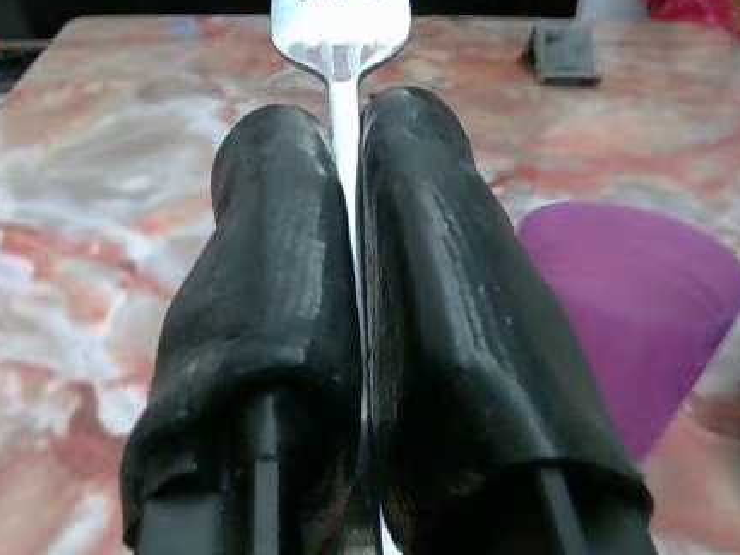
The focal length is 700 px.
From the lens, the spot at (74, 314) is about 13.5 inches away.
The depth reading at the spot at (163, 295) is 14.2 inches.
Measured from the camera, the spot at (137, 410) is 11.5 inches away.
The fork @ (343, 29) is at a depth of 4.4 inches.
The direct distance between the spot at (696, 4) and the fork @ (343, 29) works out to 49.1 inches.
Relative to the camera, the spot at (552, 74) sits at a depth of 26.9 inches.
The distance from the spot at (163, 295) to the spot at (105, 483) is 4.7 inches.
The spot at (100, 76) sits 25.8 inches from the camera.
